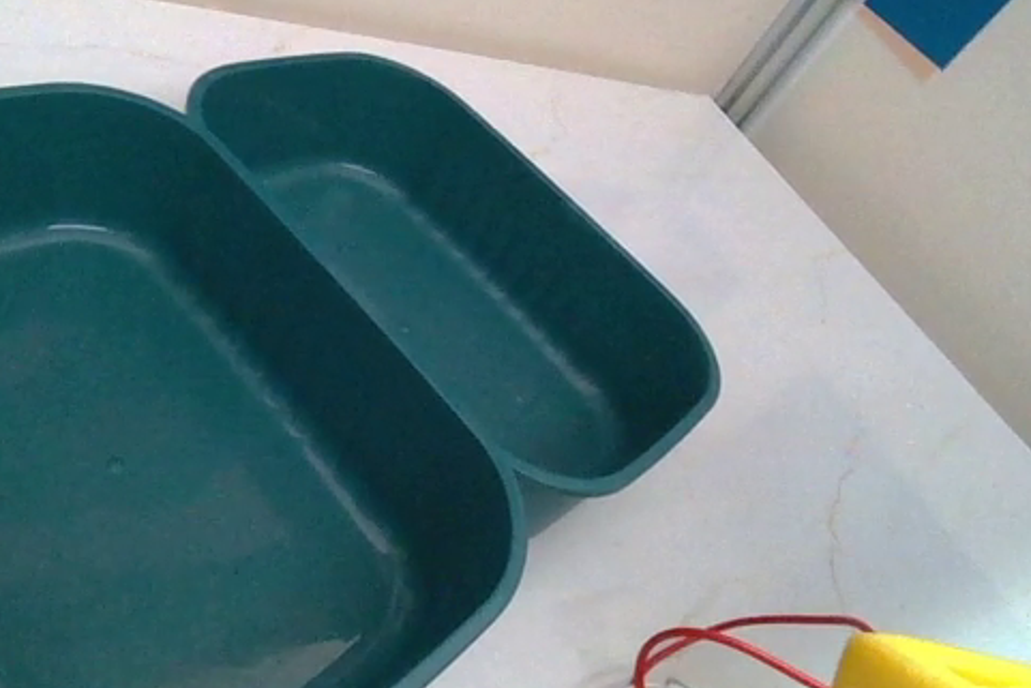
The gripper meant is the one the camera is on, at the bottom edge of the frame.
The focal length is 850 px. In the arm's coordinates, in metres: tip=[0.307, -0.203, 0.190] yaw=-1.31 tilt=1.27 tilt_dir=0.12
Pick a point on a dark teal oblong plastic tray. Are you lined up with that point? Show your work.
Dark teal oblong plastic tray: at (151, 470)
Spot straight below the gripper: below the picture
Error right in the picture ≈ -0.023 m
Error up in the picture ≈ 0.144 m
Picture right, in the arm's axes = (cos(yaw), sin(yaw)) = (cos(-1.31), sin(-1.31)) = (0.258, -0.966)
Picture up, in the arm's axes = (-sin(yaw), cos(yaw)) = (0.966, 0.258)
Move = error right × picture right + error up × picture up = -0.023 × (0.258, -0.966) + 0.144 × (0.966, 0.258) = (0.133, 0.059) m
Target = tip + move = (0.307, -0.203) + (0.133, 0.059) = (0.440, -0.144) m
Length of the move = √(0.133² + 0.059²) = 0.145 m
Lined up (within 0.02 m)? 0.145 ≥ 0.02, so no
